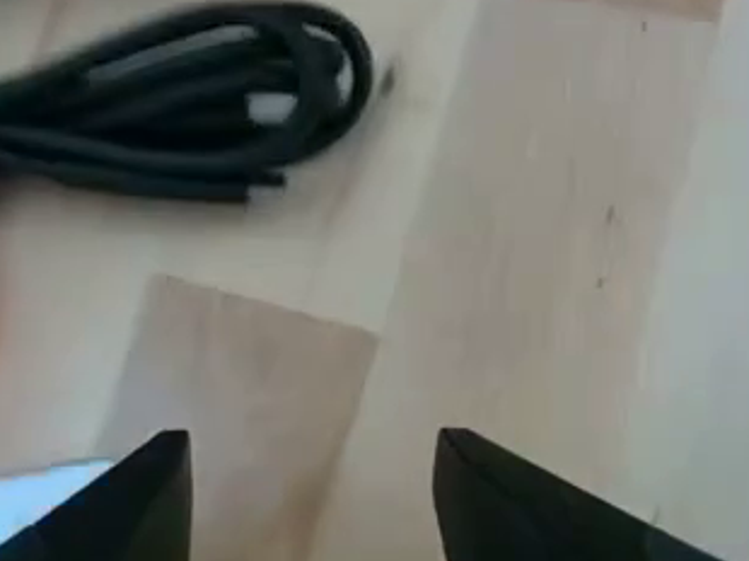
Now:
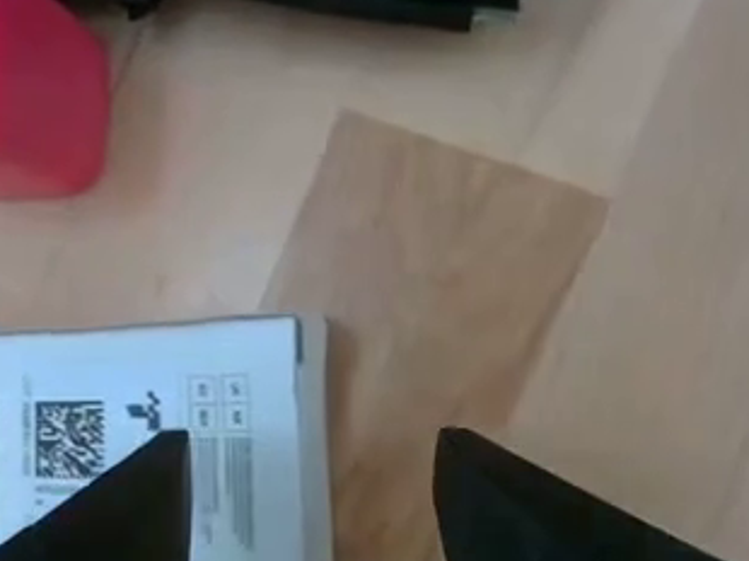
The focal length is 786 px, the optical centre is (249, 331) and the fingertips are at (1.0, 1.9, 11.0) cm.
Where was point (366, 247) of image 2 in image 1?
[184, 392]
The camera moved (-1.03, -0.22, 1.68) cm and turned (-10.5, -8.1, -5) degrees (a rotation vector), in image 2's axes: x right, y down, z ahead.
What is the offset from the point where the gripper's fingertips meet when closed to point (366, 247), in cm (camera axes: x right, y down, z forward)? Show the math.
In image 1: (184, 392)
Lens distortion: small
Corrected for the turn = (184, 392) rotated by (10.5, 8.1, 5) degrees = (297, 246)
Parallax in x = 297 − 366 = -69 px
Pixels from centre = 297 − 249 = 48 px
Depth = (focal length × move right − pixels from centre × move ahead) ÷ parallax = (786 × (-1.03) − 48 × 1.68) ÷ (-69) = (-809.58 − 80.64) ÷ (-69) = -890.22 ÷ (-69) = 12.9 cm
Right of the camera = (x − centre x) × depth ÷ focal length = (366 − 249) × 12.9 ÷ 786 = 1.9 cm
Down from the camera = (y − centre y) × depth ÷ focal length = (247 − 331) × 12.9 ÷ 786 = -1.4 cm
From the fingertips = (right, down, depth) − fingertips = (1.9, -1.4, 12.9) − (1.0, 1.9, 11.0) = (0.9, -3.3, 1.9) cm
If I closed now, would that point be between the fingertips? no
